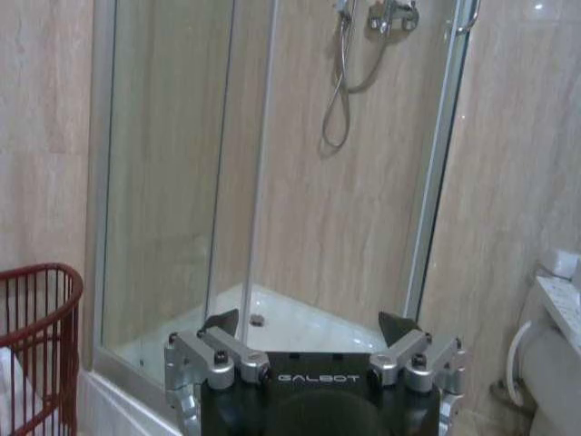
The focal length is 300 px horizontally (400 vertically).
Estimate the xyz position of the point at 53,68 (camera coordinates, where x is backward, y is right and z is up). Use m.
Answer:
(-0.678, -0.554, 0.257)

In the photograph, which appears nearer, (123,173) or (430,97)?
(123,173)

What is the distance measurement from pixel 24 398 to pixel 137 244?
357mm

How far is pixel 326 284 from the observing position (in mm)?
1394

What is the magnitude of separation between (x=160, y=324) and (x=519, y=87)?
138.2 centimetres

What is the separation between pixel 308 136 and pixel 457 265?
76.6 cm

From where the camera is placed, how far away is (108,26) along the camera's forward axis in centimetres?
75.8

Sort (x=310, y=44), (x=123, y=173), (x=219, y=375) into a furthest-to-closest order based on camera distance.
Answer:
(x=310, y=44) → (x=123, y=173) → (x=219, y=375)

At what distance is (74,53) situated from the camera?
71.2 cm

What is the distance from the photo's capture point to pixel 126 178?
825mm

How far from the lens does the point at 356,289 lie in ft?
4.405

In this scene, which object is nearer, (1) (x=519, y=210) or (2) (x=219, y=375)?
(2) (x=219, y=375)

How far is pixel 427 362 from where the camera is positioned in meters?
0.143

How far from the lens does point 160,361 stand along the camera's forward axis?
2.600ft

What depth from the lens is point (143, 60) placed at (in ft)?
2.626

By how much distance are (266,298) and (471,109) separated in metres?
1.090

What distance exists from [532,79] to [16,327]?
1666 millimetres

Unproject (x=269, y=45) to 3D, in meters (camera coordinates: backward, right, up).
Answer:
(-0.665, -0.058, 0.291)

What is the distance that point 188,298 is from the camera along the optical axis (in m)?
0.748

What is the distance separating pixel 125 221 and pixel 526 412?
1512mm

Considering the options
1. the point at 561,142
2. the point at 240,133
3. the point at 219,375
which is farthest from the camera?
the point at 561,142

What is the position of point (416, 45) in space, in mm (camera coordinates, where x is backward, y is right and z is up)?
(-1229, 504, 538)

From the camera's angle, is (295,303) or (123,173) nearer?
(123,173)
